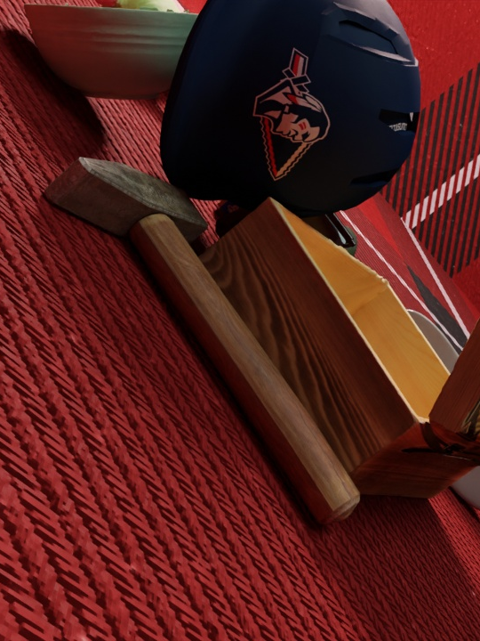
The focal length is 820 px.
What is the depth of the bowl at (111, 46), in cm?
72.1
